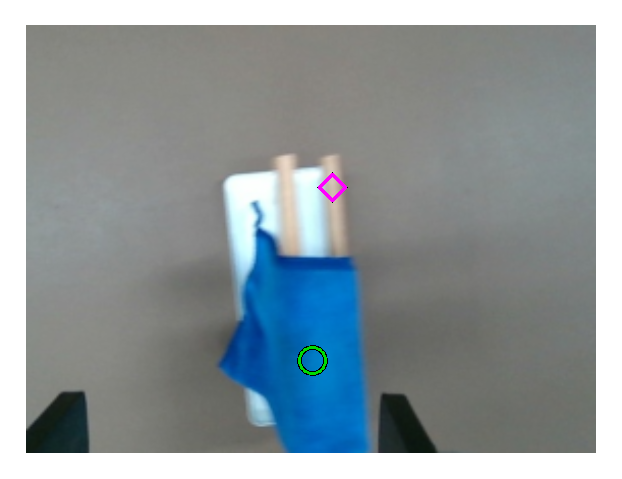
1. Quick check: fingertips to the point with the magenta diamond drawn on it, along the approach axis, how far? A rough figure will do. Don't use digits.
Two hundred twenty-six millimetres
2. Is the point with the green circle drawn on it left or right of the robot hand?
Right
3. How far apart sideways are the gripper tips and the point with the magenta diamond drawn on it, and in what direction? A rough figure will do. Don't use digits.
Sixty-two millimetres right
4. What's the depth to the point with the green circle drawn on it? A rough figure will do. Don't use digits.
Three hundred sixty-five millimetres
